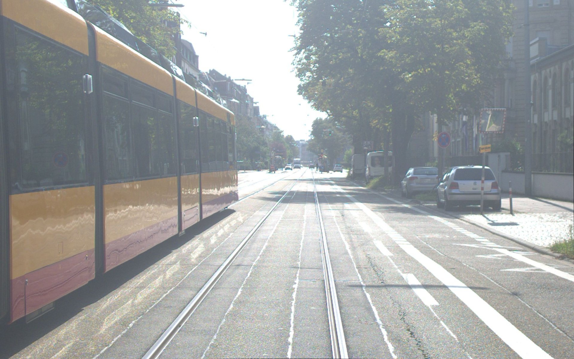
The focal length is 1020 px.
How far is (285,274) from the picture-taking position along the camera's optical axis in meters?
13.6

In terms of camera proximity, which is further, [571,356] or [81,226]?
[81,226]

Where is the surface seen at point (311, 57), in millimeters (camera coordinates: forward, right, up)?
(64860, 1704, 7418)

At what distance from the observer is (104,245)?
10714 millimetres

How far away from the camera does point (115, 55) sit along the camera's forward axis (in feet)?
37.9

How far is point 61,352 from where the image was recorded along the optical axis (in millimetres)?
8000

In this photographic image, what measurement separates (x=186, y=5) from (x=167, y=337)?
123 feet

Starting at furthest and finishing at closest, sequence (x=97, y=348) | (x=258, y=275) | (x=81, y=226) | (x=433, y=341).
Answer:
(x=258, y=275) → (x=81, y=226) → (x=433, y=341) → (x=97, y=348)

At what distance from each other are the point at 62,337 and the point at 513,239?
14.6 m

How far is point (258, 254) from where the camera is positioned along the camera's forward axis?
53.8ft

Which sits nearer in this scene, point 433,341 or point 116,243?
point 433,341

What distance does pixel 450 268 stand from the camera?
14652mm

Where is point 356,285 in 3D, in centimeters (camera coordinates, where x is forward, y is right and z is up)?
(1251, 88, -133)

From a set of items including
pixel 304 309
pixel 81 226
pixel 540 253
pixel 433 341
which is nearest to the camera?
pixel 433 341

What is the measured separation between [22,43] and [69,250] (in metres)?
2.02

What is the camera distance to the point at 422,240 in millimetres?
19934

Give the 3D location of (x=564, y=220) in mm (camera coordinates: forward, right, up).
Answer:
(26746, 7290, -1168)

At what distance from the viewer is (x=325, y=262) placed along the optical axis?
49.7ft

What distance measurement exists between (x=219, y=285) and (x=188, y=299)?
4.35ft

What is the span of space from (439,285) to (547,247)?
25.2ft

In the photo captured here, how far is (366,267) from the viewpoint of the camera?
14.6 meters

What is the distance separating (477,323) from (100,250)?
3.82m

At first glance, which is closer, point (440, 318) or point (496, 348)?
point (496, 348)
